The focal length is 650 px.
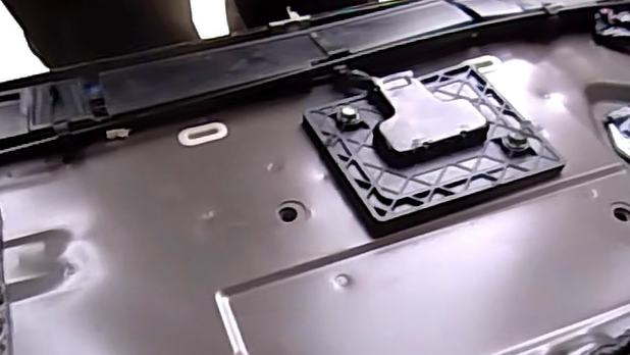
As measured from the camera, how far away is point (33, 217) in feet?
1.328

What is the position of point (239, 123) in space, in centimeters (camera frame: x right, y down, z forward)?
(-5.0, -3.5, 42.7)

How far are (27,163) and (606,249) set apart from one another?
1.993 ft

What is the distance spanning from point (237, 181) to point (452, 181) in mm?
140

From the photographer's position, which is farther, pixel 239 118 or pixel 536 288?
pixel 536 288

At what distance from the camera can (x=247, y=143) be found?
1.400ft

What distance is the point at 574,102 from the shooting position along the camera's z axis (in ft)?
1.484

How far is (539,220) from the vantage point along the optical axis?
0.799 metres

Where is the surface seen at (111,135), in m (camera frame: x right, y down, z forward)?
(-0.129, -0.027, 0.413)

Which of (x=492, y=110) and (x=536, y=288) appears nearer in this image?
(x=492, y=110)

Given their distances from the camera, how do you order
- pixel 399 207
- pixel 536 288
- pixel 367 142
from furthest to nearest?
pixel 536 288 > pixel 367 142 > pixel 399 207

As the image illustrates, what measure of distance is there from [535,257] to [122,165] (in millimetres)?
554

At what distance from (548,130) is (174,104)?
0.799ft

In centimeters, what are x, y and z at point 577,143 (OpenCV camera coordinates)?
(16.8, -2.2, 41.7)

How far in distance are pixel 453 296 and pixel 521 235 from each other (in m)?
0.115

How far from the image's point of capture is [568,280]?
758 millimetres

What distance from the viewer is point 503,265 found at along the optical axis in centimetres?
81.5

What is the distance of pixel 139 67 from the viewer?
17.49 inches

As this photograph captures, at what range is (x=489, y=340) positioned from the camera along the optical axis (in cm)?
79.8

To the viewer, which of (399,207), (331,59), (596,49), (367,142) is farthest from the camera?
(596,49)

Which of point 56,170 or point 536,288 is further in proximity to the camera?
point 536,288

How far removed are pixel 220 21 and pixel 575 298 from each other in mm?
522

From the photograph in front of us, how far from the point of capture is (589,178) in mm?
393
